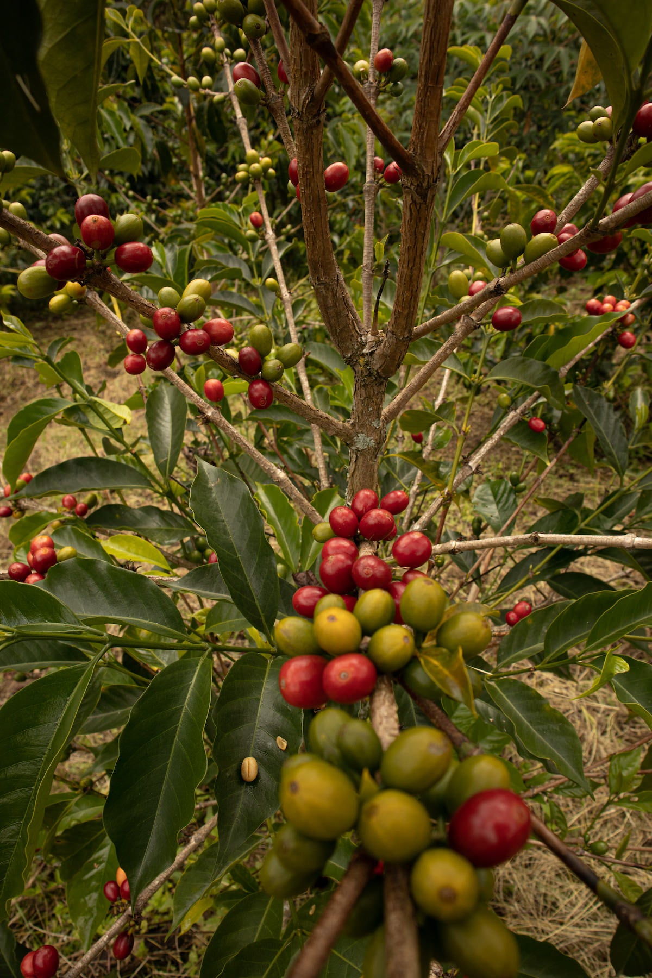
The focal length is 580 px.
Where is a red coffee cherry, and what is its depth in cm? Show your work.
Position in the image: (490, 827)
Edges: (455, 850), (525, 804)
Span in pixels = √((525 - 455)² + (850 - 804)²) = 84 px
Real span ≈ 1.4 cm
Distance from the camera = focal length · real span / span in pixels = 580 · 1.4 / 84 = 9.7 cm
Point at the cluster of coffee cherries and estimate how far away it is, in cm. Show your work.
Position in the image: (112, 897)
Edges: (118, 866), (123, 959)
Span in pixels = √((123 - 118)² + (959 - 866)²) = 93 px
Real span ≈ 4.6 cm
Distance from the camera = focal length · real span / span in pixels = 580 · 4.6 / 93 = 28.7 cm
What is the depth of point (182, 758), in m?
0.17
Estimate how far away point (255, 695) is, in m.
0.18
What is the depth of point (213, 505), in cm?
20.8
